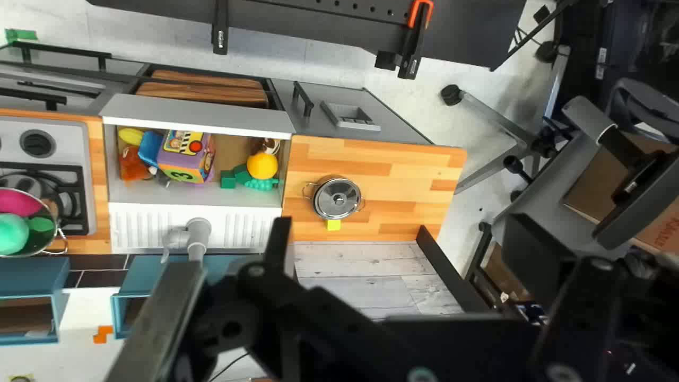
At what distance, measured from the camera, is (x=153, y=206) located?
0.717m

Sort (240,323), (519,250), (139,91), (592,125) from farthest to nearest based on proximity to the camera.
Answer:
(592,125) > (139,91) > (519,250) > (240,323)

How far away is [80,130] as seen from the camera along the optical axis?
2.067 ft

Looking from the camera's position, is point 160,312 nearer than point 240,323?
Yes

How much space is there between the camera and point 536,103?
1497 millimetres

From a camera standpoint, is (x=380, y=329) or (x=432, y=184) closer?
(x=380, y=329)

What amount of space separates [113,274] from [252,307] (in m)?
0.692

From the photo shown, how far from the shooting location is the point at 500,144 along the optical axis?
155.0cm

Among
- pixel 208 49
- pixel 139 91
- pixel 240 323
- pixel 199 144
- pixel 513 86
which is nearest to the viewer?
pixel 240 323

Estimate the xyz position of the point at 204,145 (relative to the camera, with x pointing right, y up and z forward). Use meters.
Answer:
(-0.235, 0.080, 0.681)

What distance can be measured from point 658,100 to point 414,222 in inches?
31.15

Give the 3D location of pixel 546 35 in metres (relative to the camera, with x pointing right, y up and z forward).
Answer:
(0.738, 0.556, 1.388)

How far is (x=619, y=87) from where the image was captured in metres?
1.159

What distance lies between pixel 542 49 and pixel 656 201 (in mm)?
791

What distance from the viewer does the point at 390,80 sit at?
132.7 centimetres

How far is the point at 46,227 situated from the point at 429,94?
1.175m

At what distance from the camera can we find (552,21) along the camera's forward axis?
1.359 metres

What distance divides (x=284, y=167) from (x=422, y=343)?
68.1 centimetres

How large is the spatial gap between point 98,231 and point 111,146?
0.522 ft

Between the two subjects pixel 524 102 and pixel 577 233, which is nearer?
pixel 577 233

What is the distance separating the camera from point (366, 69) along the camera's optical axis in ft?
4.195

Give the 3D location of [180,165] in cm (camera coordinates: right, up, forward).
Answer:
(-26.9, 4.4, 66.0)

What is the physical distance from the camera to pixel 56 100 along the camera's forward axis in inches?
25.81
